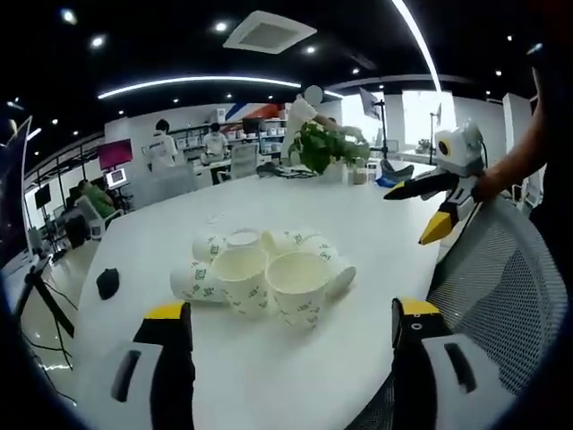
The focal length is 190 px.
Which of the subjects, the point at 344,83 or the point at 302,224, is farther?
the point at 344,83

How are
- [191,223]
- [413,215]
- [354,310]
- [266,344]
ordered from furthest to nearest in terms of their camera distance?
1. [191,223]
2. [413,215]
3. [354,310]
4. [266,344]

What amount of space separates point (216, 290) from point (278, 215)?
1.209 ft

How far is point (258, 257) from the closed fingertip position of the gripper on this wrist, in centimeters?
12.5

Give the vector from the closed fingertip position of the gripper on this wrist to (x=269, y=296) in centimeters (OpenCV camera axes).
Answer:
(-3.1, 7.5, 14.8)

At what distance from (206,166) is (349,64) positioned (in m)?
4.253

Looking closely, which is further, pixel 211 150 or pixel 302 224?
pixel 211 150

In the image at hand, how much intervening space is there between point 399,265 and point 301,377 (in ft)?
0.848

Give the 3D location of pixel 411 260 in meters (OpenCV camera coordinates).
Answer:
(0.235, 0.087, 0.308)

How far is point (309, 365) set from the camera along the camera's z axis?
161 mm

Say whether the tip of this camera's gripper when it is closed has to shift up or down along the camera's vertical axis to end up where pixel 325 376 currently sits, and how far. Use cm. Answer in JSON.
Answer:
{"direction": "down", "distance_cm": 12.1}

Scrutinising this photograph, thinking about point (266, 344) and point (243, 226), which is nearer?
point (266, 344)

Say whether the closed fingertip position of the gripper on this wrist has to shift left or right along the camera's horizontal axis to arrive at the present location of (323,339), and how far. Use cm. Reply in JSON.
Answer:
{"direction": "right", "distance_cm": 4.3}

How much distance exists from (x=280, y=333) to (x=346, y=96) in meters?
6.612

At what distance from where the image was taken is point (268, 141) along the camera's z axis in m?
4.960

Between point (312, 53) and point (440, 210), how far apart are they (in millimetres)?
4572

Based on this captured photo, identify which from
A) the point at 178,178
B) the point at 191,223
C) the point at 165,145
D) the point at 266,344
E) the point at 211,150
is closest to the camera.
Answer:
the point at 266,344

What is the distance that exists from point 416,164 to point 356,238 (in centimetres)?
163.1

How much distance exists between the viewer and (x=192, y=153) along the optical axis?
4.278m

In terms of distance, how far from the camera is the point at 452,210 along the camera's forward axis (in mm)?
167

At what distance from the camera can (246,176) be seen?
8.280 feet

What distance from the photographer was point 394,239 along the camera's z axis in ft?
1.270

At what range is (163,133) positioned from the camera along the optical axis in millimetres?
1838

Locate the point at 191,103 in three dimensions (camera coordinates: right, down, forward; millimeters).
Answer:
(-2667, -2995, 3925)

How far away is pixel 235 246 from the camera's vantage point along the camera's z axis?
0.865 ft

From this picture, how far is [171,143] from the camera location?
6.290 feet

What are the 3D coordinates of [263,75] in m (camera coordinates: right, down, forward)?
(-0.680, -3.519, 3.810)
